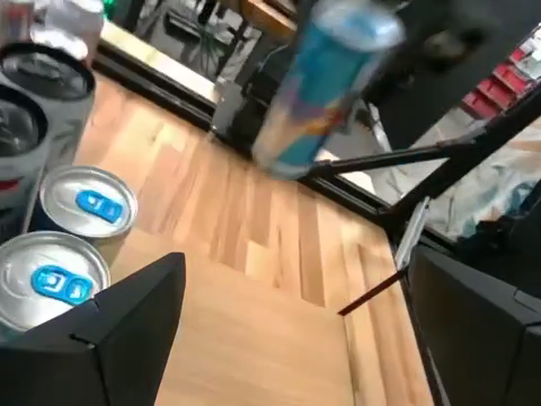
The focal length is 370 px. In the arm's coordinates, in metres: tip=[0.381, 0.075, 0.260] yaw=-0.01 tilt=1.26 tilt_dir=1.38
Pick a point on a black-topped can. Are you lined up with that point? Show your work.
Black-topped can: pixel (35, 68)
Spot straight below the gripper: below the image
Offset right in the image ≈ -0.129 m
Offset up in the image ≈ 0.150 m
Image right, in the arm's axes = (cos(yaw), sin(yaw)) = (cos(-0.01), sin(-0.01)) = (1.000, -0.010)
Image up, in the arm's axes = (-sin(yaw), cos(yaw)) = (0.010, 1.000)
Move = offset right × image right + offset up × image up = -0.129 × (1.000, -0.010) + 0.150 × (0.010, 1.000) = (-0.128, 0.151) m
Target = tip + move = (0.381, 0.075) + (-0.128, 0.151) = (0.253, 0.226) m
Length of the move = √((-0.128)² + 0.151²) = 0.198 m
Lined up (within 0.02 m)? 0.198 ≥ 0.02, so no
